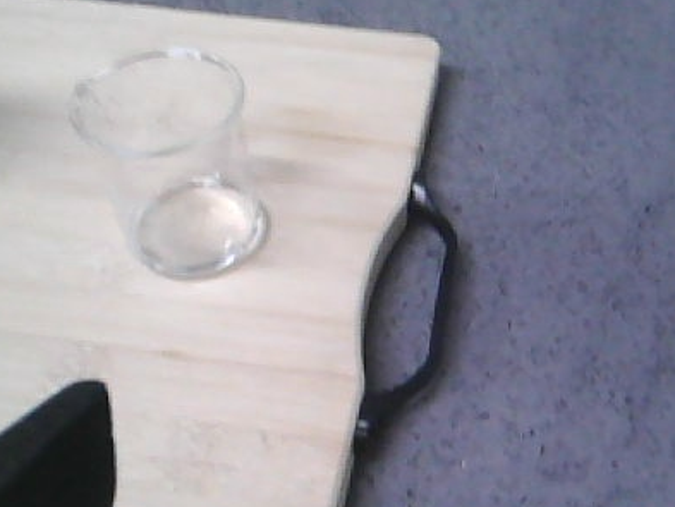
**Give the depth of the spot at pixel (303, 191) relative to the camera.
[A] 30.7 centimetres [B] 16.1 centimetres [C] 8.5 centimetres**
[A]

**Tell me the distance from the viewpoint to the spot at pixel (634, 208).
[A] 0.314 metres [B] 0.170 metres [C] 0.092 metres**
[A]

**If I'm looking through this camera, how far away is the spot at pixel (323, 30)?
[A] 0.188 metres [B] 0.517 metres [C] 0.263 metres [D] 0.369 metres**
[D]

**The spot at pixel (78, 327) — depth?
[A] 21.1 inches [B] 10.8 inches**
[B]

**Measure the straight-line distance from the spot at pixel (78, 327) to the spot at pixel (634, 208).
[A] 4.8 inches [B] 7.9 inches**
[B]

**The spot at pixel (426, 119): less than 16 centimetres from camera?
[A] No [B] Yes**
[A]

